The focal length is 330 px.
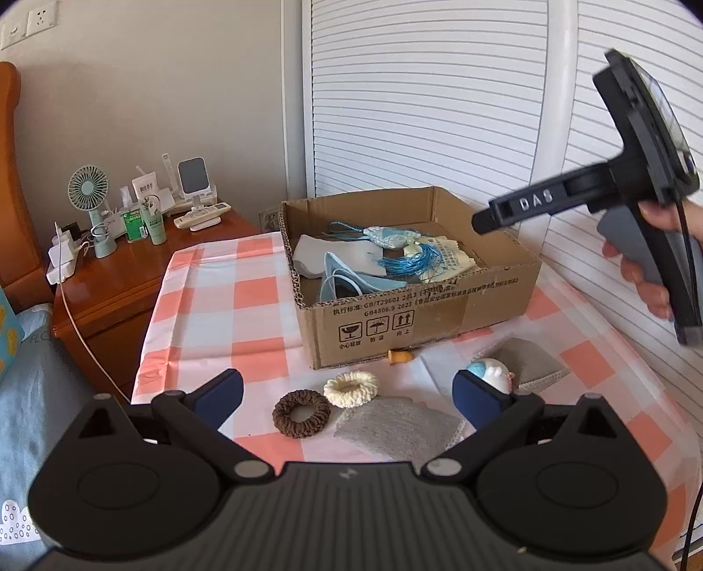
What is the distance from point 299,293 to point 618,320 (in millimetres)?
513

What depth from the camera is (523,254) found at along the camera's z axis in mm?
324

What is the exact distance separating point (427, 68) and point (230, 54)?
22.72 inches

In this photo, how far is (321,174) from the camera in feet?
3.298

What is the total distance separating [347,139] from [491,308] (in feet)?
2.311

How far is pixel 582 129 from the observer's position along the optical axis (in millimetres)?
347

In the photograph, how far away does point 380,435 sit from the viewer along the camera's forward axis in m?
0.232

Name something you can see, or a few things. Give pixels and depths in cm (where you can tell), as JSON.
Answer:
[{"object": "cream scrunchie", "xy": [350, 388], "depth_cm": 26.5}, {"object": "grey cloth", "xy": [396, 428], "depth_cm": 23.4}, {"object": "small white-and-blue plush", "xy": [490, 373]}, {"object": "checked tablecloth", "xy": [259, 289], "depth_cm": 40.1}, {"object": "brown scrunchie", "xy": [300, 413], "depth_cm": 25.6}]

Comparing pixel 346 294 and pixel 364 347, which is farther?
pixel 346 294

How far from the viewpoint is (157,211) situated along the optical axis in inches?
23.16

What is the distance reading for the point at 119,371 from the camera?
1.783ft

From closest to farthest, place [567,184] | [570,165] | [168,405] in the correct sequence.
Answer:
[168,405] < [567,184] < [570,165]

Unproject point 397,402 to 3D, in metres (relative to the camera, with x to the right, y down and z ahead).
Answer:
(0.040, 0.086, 0.250)

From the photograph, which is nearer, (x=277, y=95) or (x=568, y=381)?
(x=568, y=381)

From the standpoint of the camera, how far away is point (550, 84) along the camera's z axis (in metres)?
0.348

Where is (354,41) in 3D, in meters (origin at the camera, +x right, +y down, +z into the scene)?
(0.020, -0.645, 0.649)

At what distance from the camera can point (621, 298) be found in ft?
1.286

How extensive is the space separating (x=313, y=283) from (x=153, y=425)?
301mm
